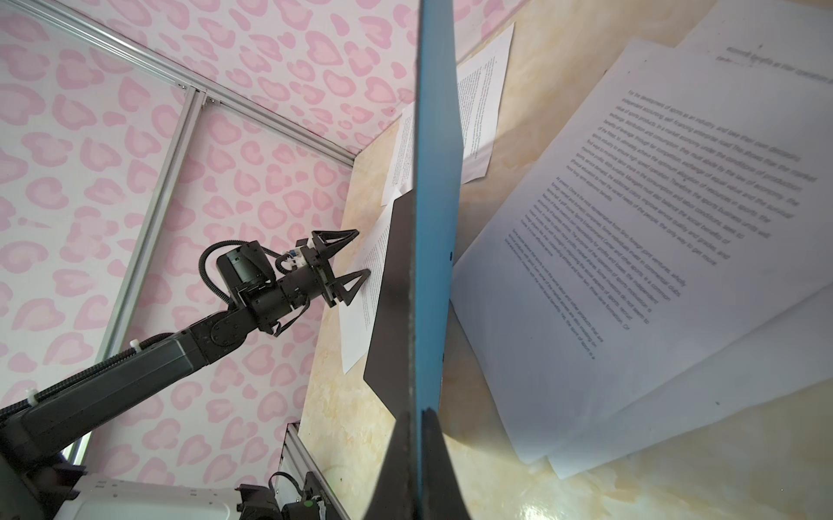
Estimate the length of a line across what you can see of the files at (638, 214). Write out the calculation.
Physical size ≈ 21.9 cm
Edge pixels: (575, 112), (721, 349)
Apparent size = √((721 − 575)² + (349 − 112)²) = 278 px
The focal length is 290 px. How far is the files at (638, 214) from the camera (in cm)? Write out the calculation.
Depth = focal length × physical size ÷ apparent size = 290 × 21.9 ÷ 278 = 22.8 cm
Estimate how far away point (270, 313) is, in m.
0.468
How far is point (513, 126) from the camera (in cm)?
35.6
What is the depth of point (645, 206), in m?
0.223
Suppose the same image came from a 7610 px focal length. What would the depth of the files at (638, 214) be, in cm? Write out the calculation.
Depth = focal length × physical size ÷ apparent size = 7610 × 21.9 ÷ 278 = 599.5 cm
